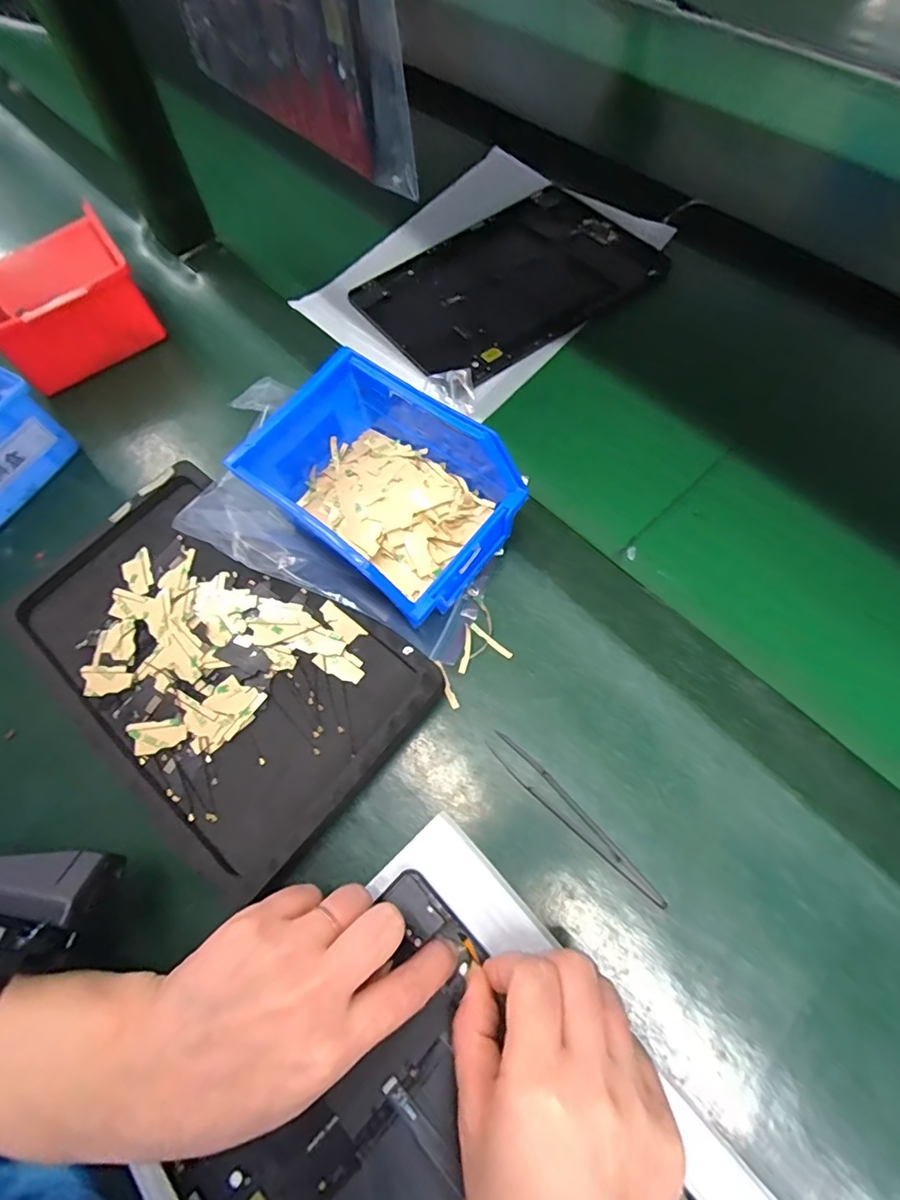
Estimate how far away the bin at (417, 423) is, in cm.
32.9
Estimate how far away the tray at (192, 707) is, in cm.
32.4
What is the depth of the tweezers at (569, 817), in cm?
27.7
